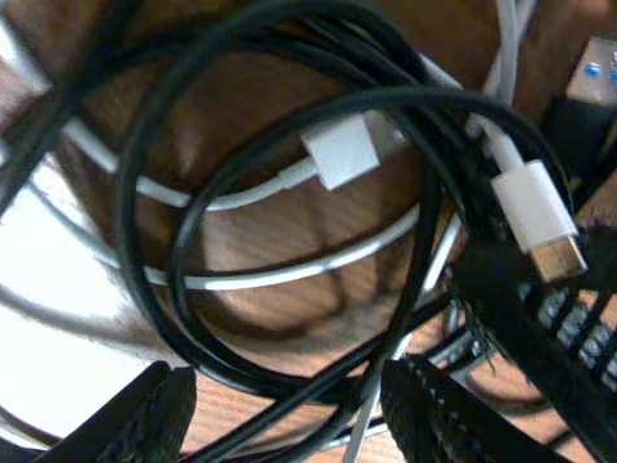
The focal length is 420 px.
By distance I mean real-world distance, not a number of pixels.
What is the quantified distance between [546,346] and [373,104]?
63 mm

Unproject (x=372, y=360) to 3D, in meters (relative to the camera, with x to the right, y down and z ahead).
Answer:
(0.019, 0.038, 0.125)

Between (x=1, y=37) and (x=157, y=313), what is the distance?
0.062 metres

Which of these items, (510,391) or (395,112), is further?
(510,391)

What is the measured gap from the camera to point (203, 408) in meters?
0.121

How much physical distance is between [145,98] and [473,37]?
0.252 feet

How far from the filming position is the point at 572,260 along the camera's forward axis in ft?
0.285

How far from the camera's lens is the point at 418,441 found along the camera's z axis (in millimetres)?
85

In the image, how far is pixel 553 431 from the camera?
197 millimetres

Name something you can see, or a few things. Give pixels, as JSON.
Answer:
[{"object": "thin white cord", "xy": [257, 279]}]

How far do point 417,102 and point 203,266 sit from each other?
61 mm

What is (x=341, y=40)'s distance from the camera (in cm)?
8.5

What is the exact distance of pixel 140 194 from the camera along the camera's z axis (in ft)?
0.296

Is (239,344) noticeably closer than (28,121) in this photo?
No

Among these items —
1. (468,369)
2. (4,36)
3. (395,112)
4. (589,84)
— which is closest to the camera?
(4,36)

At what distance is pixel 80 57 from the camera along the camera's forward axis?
0.252ft

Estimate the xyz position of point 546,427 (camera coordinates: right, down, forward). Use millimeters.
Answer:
(107, 89, 194)

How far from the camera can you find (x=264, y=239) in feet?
0.340
